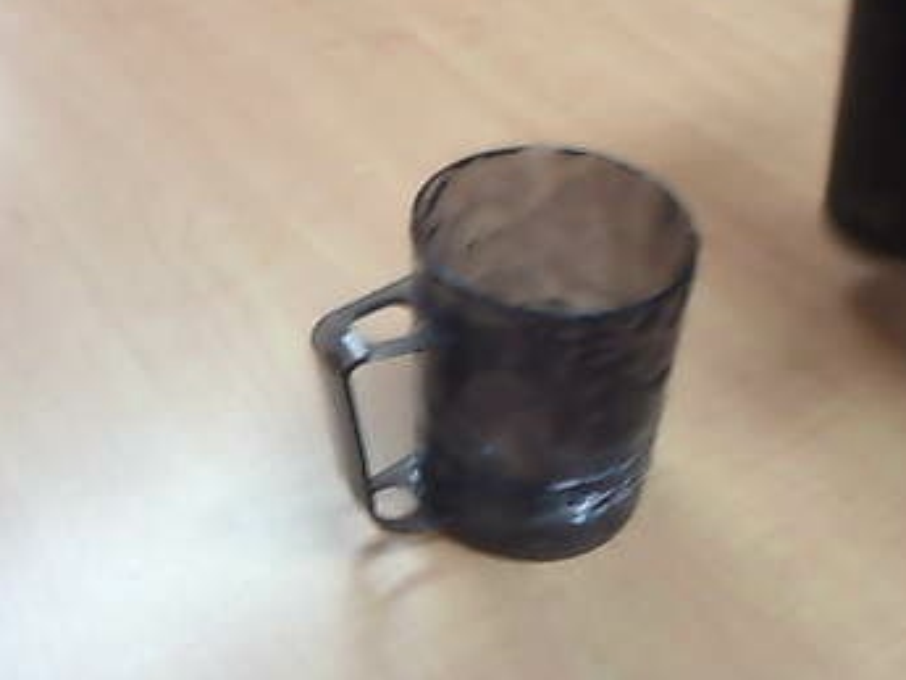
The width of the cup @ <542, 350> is 8.9 centimeters.
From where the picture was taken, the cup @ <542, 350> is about 29.2 centimeters away.
